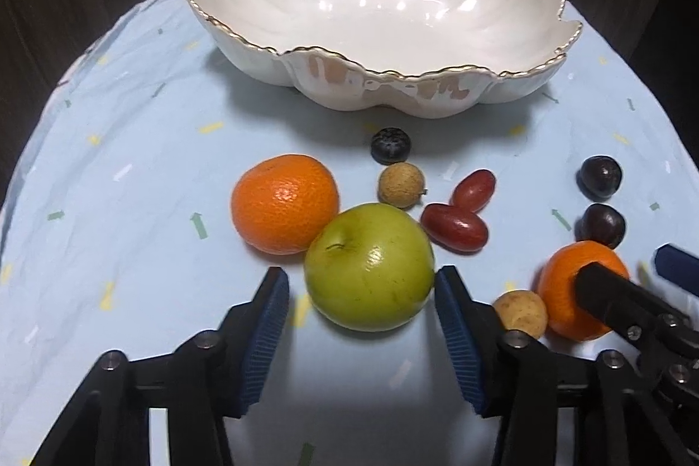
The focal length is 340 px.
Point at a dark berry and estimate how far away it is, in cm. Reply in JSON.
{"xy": [389, 147], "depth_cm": 18.0}
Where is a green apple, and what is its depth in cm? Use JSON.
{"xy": [370, 262], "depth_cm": 10.7}
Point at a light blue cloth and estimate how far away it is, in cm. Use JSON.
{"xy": [97, 260], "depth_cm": 13.6}
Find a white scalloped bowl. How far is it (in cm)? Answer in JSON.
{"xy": [361, 18], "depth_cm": 27.6}
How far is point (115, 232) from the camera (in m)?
0.146
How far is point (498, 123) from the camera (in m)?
0.211
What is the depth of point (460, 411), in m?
0.112
